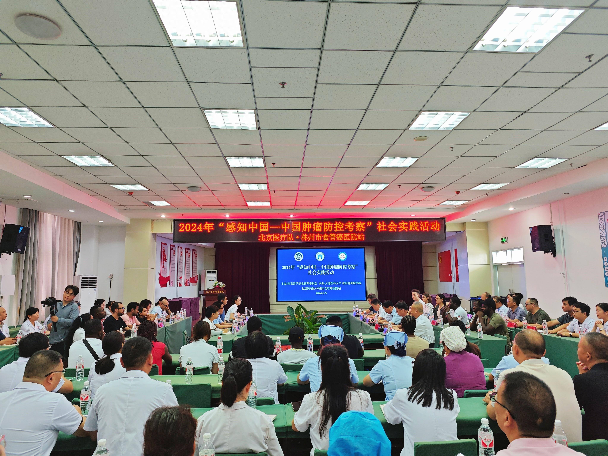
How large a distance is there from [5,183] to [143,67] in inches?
177

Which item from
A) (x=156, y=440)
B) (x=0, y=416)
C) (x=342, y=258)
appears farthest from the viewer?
(x=342, y=258)

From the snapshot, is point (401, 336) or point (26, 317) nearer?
point (401, 336)

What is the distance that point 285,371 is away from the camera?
160 inches

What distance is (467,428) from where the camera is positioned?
2568 mm

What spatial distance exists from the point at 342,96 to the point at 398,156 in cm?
229

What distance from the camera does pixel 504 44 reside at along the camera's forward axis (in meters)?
3.29

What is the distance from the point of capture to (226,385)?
2.12 m

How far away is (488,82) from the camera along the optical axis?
12.7ft

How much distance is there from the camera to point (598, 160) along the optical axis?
6395 millimetres

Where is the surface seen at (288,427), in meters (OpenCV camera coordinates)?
(-0.10, 1.28, 2.50)

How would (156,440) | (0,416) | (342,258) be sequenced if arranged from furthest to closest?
(342,258), (0,416), (156,440)

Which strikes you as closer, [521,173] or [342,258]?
[521,173]

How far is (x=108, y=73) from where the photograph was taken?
362 centimetres

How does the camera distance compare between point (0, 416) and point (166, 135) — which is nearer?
point (0, 416)

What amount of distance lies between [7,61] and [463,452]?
4490mm

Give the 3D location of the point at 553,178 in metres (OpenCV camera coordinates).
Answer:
(4.74, -0.94, 7.38)

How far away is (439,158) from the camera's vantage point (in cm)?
624

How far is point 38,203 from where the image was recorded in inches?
312

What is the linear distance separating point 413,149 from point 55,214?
8.44m

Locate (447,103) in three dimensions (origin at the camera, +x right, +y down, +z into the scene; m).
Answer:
(1.60, -1.39, 4.35)

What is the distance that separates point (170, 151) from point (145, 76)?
2141 mm

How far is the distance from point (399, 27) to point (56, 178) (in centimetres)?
667
